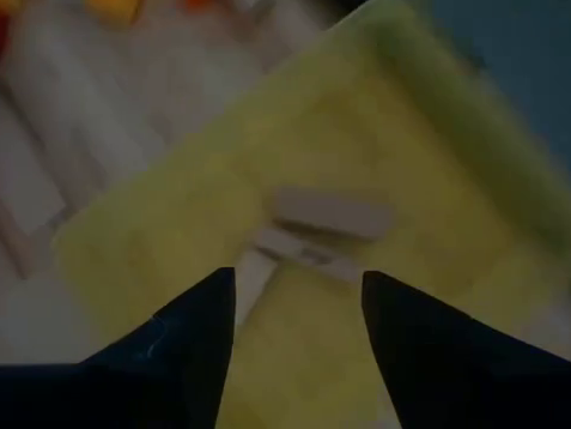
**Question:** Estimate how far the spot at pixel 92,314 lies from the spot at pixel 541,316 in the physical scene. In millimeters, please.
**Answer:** 310mm

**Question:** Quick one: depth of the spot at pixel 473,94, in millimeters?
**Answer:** 224mm

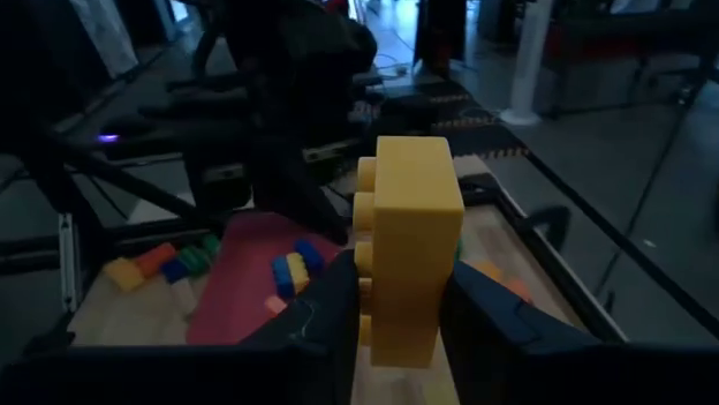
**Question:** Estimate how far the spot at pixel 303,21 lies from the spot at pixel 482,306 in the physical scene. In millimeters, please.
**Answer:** 222mm

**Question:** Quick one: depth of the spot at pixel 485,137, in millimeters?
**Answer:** 2701mm

